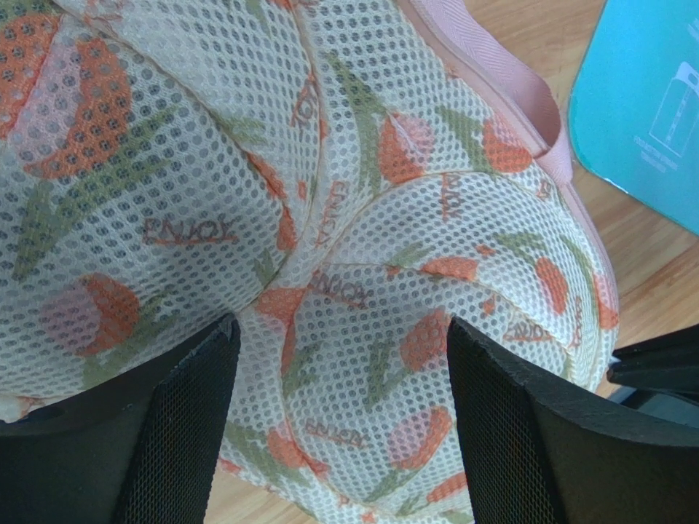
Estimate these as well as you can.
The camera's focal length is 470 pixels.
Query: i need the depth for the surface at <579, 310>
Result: 18.2 cm
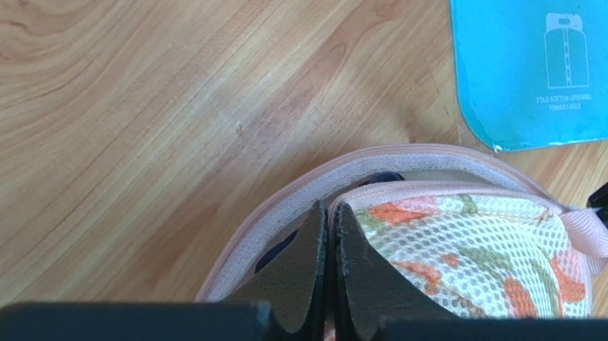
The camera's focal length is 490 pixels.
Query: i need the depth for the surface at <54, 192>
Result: 18.1 cm
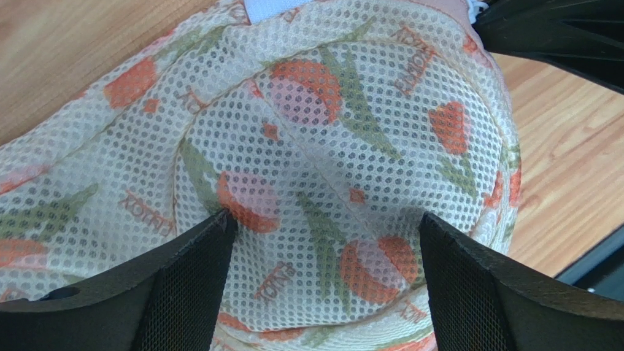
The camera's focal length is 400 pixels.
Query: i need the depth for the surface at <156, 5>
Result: 14.8 cm
